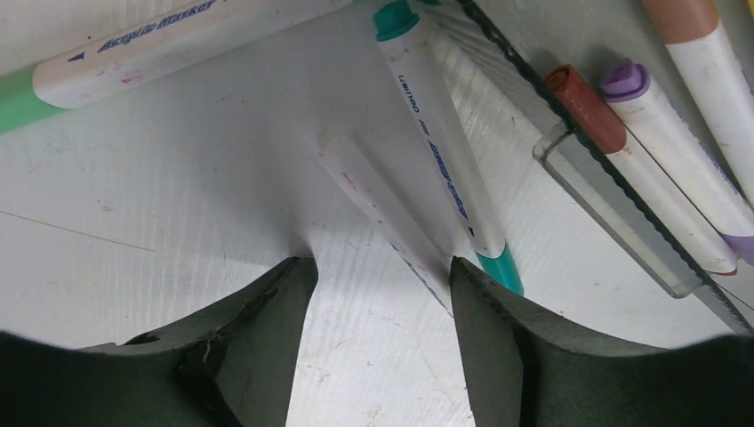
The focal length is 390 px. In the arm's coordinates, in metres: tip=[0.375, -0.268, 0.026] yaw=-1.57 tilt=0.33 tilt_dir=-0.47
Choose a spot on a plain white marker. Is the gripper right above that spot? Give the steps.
Plain white marker: at (373, 191)
Going straight down, the gripper lands at: (377, 258)
Gap right in the image ~ -0.001 m
Gap up in the image ~ 0.030 m
Image right, in the arm's axes = (cos(yaw), sin(yaw)) = (cos(-1.57), sin(-1.57)) = (0.001, -1.000)
Image up, in the arm's axes = (-sin(yaw), cos(yaw)) = (1.000, 0.001)
Move = gap right * image right + gap up * image up = -0.001 * (0.001, -1.000) + 0.030 * (1.000, 0.001) = (0.030, 0.001) m
Goal = tip + move = (0.375, -0.268) + (0.030, 0.001) = (0.405, -0.267) m
Length of the move = sqrt(0.030**2 + 0.001**2) = 0.030 m
Lined up (within 0.02 m)? 0.030 >= 0.02, so no
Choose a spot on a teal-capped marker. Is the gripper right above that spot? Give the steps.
Teal-capped marker: at (440, 142)
Going straight down, the gripper lands at: (377, 258)
Gap right in the image ~ 0.019 m
Gap up in the image ~ 0.051 m
Image right, in the arm's axes = (cos(yaw), sin(yaw)) = (cos(-1.57), sin(-1.57)) = (0.001, -1.000)
Image up, in the arm's axes = (-sin(yaw), cos(yaw)) = (1.000, 0.001)
Move = gap right * image right + gap up * image up = 0.019 * (0.001, -1.000) + 0.051 * (1.000, 0.001) = (0.051, -0.019) m
Goal = tip + move = (0.375, -0.268) + (0.051, -0.019) = (0.426, -0.287) m
Length of the move = sqrt(0.051**2 + (-0.019)**2) = 0.054 m
Lined up (within 0.02 m)? 0.054 >= 0.02, so no
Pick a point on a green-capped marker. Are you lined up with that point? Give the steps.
Green-capped marker: at (133, 49)
Going straight down, the gripper lands at: (377, 258)
Gap right in the image ~ -0.063 m
Gap up in the image ~ 0.080 m
Image right, in the arm's axes = (cos(yaw), sin(yaw)) = (cos(-1.57), sin(-1.57)) = (0.001, -1.000)
Image up, in the arm's axes = (-sin(yaw), cos(yaw)) = (1.000, 0.001)
Move = gap right * image right + gap up * image up = -0.063 * (0.001, -1.000) + 0.080 * (1.000, 0.001) = (0.080, 0.063) m
Goal = tip + move = (0.375, -0.268) + (0.080, 0.063) = (0.455, -0.205) m
Length of the move = sqrt(0.080**2 + 0.063**2) = 0.102 m
Lined up (within 0.02 m)? 0.102 >= 0.02, so no
